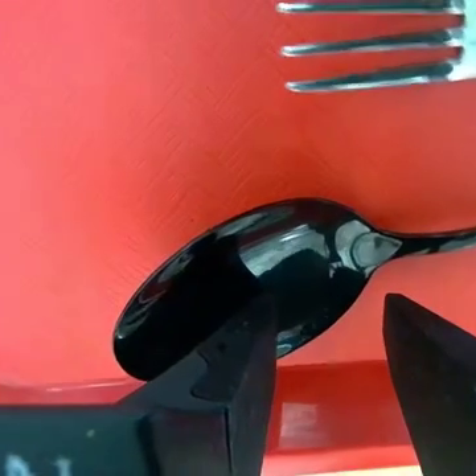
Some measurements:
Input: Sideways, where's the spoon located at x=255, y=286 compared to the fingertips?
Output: 0.020 metres left
